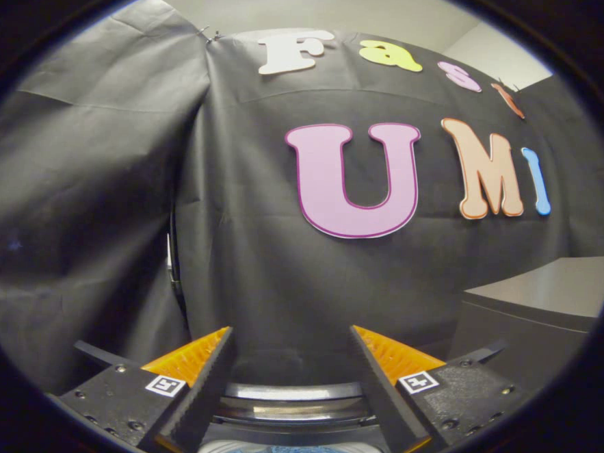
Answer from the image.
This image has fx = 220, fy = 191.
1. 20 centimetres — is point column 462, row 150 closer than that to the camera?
No.
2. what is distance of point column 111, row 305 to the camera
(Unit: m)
0.244 metres.
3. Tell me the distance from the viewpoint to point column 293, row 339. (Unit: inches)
14.2 inches.
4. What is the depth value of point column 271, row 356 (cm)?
35.8 centimetres.
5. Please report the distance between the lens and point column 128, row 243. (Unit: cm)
30.0 centimetres.
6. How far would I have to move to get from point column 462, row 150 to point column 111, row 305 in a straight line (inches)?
30.9 inches.
